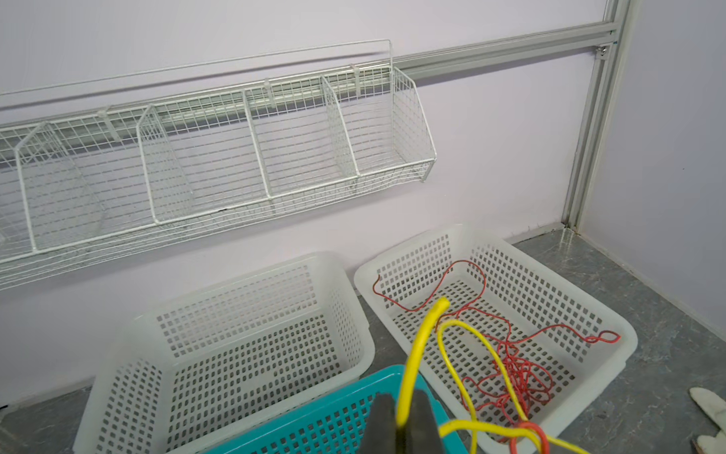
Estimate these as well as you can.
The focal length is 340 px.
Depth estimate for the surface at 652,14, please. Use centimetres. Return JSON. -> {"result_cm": 53.1}
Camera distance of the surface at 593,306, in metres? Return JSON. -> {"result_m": 0.451}
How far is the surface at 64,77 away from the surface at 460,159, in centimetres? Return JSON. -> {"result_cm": 59.4}
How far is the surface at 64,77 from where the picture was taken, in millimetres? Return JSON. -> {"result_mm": 434}
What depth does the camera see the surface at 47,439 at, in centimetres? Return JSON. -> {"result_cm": 54.9}
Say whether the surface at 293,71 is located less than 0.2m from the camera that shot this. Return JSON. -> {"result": false}
